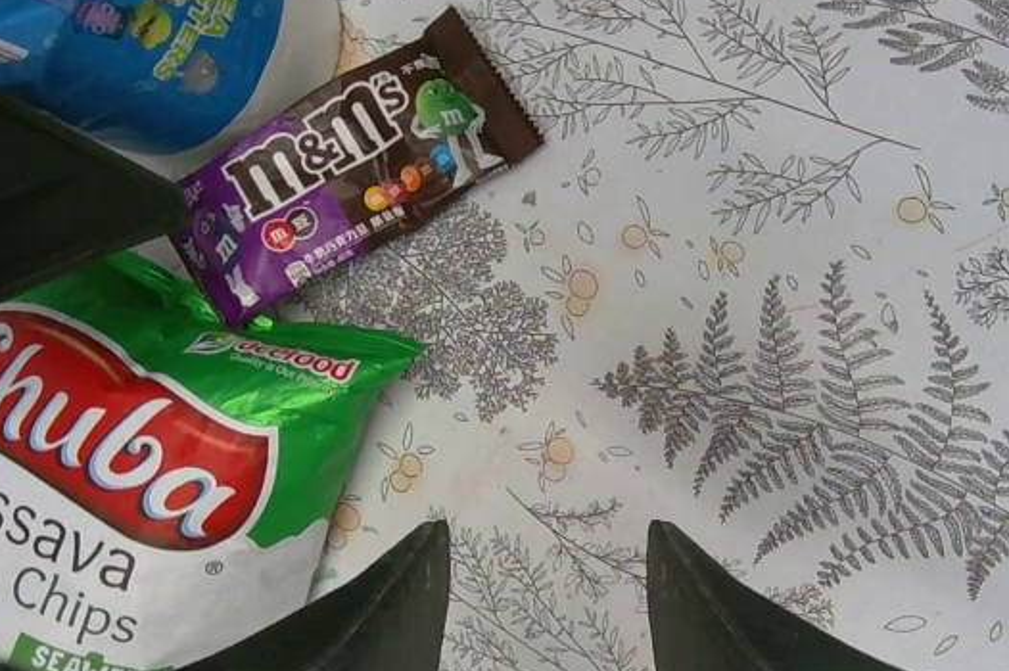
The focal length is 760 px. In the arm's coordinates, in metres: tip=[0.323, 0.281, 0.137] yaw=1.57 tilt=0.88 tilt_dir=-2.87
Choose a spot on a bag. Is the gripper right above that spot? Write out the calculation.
Bag: at (144, 462)
Spot straight below the gripper: (658, 484)
Offset right in the image ~ -0.152 m
Offset up in the image ~ 0.009 m
Image right, in the arm's axes = (cos(yaw), sin(yaw)) = (cos(1.57), sin(1.57)) = (0.001, 1.000)
Image up, in the arm's axes = (-sin(yaw), cos(yaw)) = (-1.000, 0.001)
Move = offset right * image right + offset up * image up = -0.152 * (0.001, 1.000) + 0.009 * (-1.000, 0.001) = (-0.009, -0.152) m
New position = tip + move = (0.323, 0.281) + (-0.009, -0.152) = (0.314, 0.129) m
Distance to move = sqrt((-0.009)**2 + (-0.152)**2) = 0.152 m
Lined up (within 0.02 m)? 0.152 >= 0.02, so no
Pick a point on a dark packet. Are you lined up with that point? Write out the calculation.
Dark packet: at (392, 140)
Spot straight below the gripper: (658, 484)
Offset right in the image ~ -0.093 m
Offset up in the image ~ 0.122 m
Image right, in the arm's axes = (cos(yaw), sin(yaw)) = (cos(1.57), sin(1.57)) = (0.001, 1.000)
Image up, in the arm's axes = (-sin(yaw), cos(yaw)) = (-1.000, 0.001)
Move = offset right * image right + offset up * image up = -0.093 * (0.001, 1.000) + 0.122 * (-1.000, 0.001) = (-0.122, -0.093) m
New position = tip + move = (0.323, 0.281) + (-0.122, -0.093) = (0.201, 0.188) m
Distance to move = sqrt((-0.122)**2 + (-0.093)**2) = 0.153 m
Lined up (within 0.02 m)? 0.153 >= 0.02, so no
